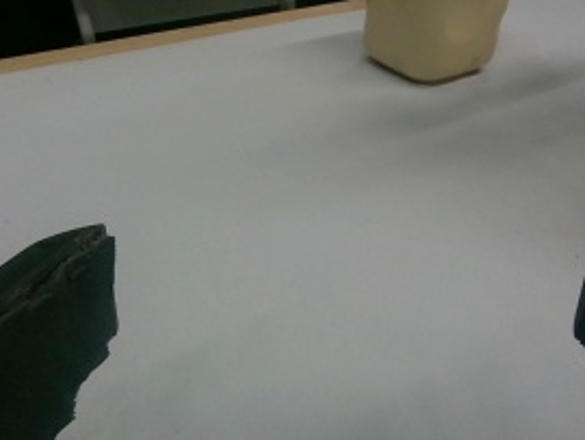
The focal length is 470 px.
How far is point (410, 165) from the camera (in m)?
0.263
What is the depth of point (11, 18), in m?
1.367
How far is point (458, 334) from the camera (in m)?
0.176
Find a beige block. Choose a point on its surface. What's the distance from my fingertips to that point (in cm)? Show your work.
Where the fingertips would meet: at (341, 259), depth ~ 11.4 cm
Beige block: at (436, 16), depth ~ 31.0 cm
Forward = object depth - fingertip depth = 31.0 - 11.4 = 19.6 cm
Right of the fingertips ~ 8.0 cm
Down from the fingertips ~ -14.8 cm
Total distance = sqrt(forward**2 + right**2 + down**2) = sqrt(19.6**2 + 8.0**2 + (-14.8)**2) = 25.8 cm
